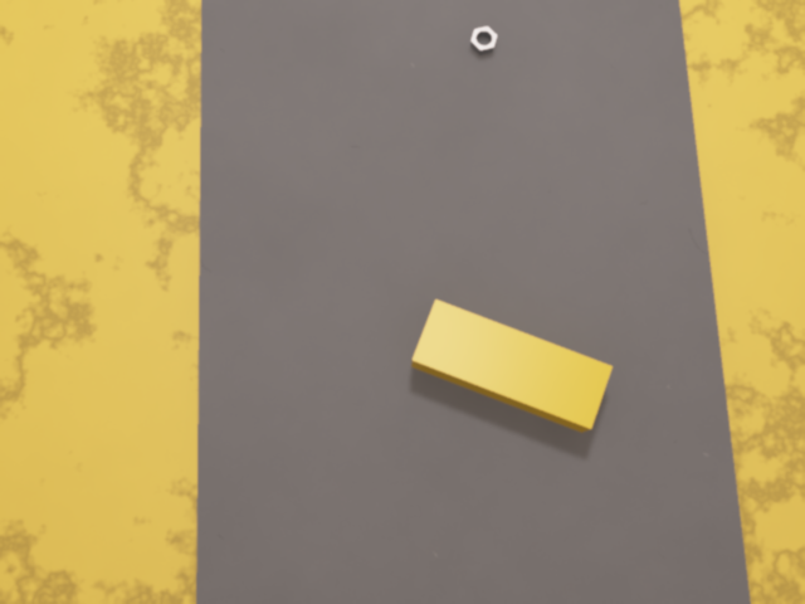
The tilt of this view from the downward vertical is 13 degrees.
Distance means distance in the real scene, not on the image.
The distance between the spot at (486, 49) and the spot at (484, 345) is 13 centimeters.
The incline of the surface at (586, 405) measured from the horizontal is 0 degrees.
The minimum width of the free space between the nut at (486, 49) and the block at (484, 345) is 11 centimeters.
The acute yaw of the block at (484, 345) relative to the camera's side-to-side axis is 21 degrees.
